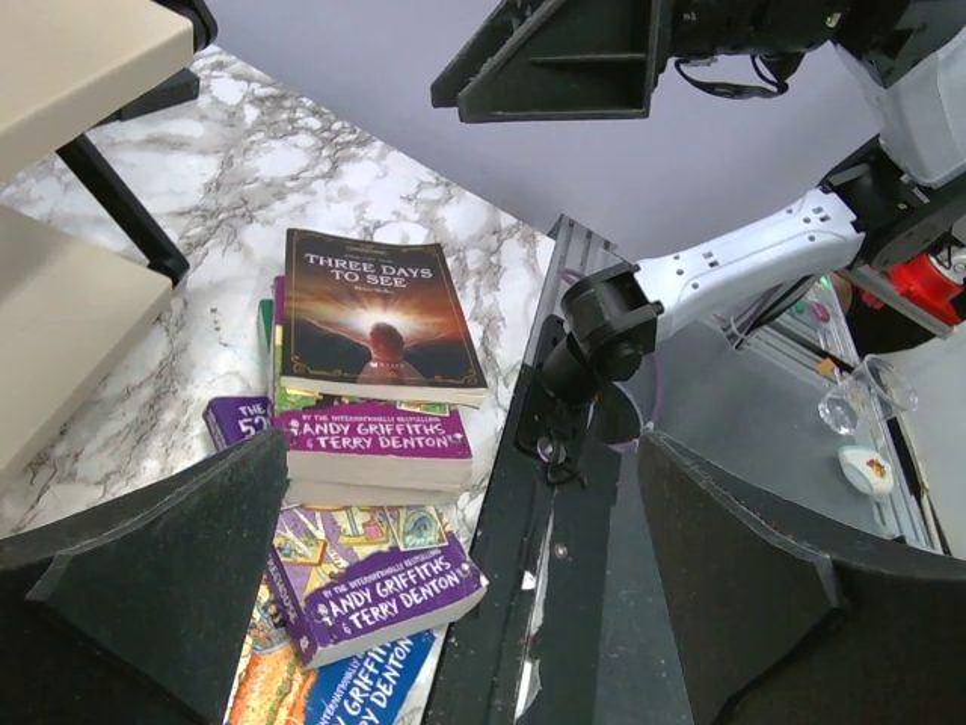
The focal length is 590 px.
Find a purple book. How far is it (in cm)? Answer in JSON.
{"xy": [364, 577], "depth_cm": 36.6}
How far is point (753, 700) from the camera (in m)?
0.086
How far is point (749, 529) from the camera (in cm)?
8.6
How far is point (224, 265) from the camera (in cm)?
53.0
